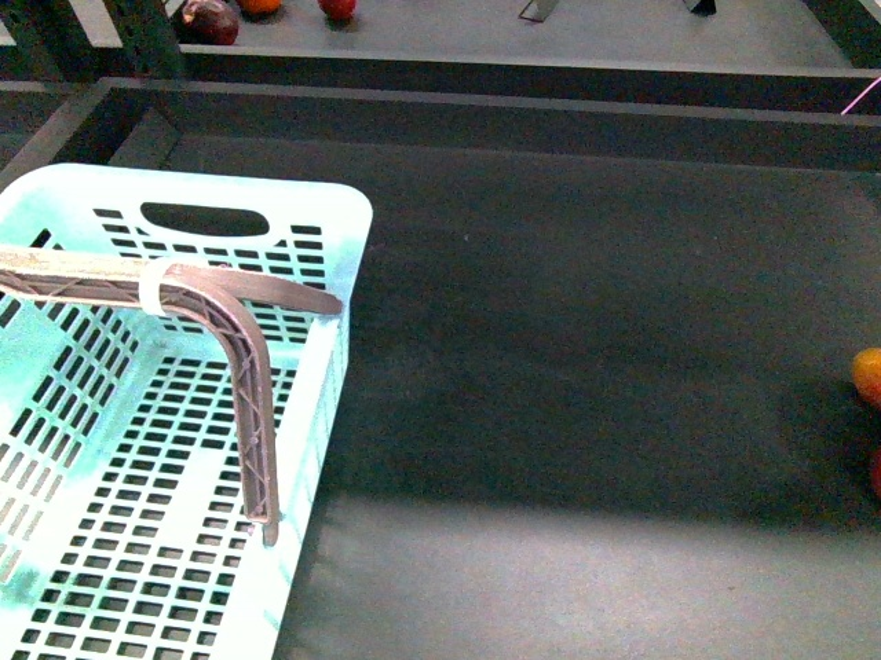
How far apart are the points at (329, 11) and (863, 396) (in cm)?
111.3
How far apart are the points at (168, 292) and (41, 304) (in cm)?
31.6
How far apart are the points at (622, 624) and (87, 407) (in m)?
0.498
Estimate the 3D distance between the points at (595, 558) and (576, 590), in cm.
3.4
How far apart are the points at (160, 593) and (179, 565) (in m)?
0.023
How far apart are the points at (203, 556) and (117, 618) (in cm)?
7.0
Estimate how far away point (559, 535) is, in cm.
45.9
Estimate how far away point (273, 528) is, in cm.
25.8
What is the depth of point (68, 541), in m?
0.441
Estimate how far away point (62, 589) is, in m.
0.429
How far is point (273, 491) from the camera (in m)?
0.249
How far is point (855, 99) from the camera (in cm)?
73.3
